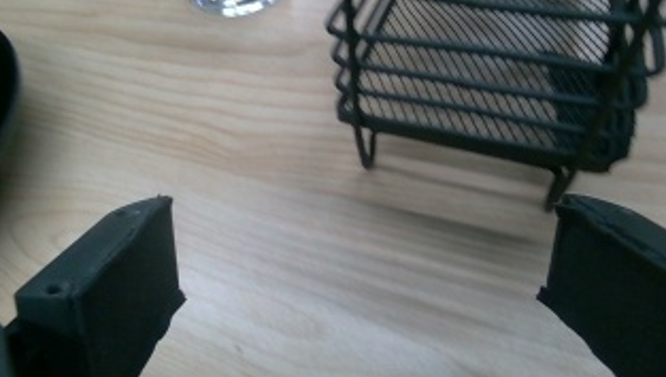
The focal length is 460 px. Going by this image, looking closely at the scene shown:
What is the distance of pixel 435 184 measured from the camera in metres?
0.17

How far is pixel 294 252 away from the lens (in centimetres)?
15.3

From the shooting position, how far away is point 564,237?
0.297 feet

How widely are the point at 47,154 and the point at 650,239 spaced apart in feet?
0.69

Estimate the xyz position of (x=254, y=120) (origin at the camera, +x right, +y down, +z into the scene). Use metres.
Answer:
(-0.033, -0.028, 0.193)

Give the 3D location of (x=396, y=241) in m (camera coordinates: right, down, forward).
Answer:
(0.021, 0.018, 0.152)

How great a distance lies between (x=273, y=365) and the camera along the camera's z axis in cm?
13.1

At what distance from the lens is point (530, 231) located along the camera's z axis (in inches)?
5.93

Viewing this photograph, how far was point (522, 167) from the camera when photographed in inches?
6.55

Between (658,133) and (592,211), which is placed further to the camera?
(658,133)

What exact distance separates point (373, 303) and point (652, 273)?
0.267 feet

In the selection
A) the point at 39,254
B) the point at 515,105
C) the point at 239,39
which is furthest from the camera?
the point at 239,39

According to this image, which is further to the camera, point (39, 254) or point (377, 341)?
point (39, 254)

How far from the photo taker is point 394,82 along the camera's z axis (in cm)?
20.0

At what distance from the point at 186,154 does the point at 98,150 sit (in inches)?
1.56

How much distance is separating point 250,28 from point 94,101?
0.08m

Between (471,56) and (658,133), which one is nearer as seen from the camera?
(658,133)

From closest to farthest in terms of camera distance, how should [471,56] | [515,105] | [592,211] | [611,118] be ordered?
1. [592,211]
2. [611,118]
3. [515,105]
4. [471,56]

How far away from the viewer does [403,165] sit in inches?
6.77

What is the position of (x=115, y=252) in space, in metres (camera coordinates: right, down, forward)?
(-0.034, 0.010, 0.072)

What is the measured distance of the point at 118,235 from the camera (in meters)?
0.08

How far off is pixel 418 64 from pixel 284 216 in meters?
0.10

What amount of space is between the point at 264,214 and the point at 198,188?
30mm
